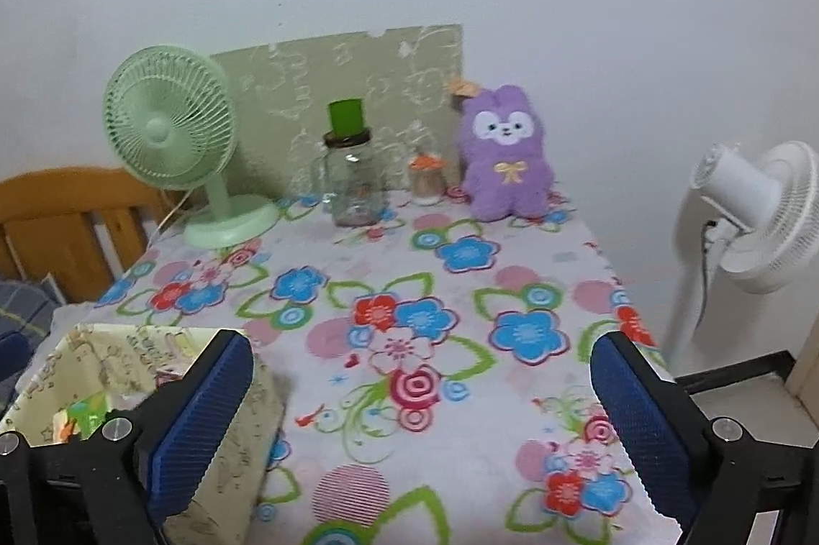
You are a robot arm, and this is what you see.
**Please tell me whether the purple plush or the wooden headboard is farther from the camera. Answer in a sentence.**
The farther one is the wooden headboard.

**Give an estimate of the distance between the green fan near 170,117 and the purple plush near 509,176. Answer in a sentence.**
It comes to 0.484 metres.

**Is the purple plush's width under 0.3 metres? Answer yes or no.**
Yes.

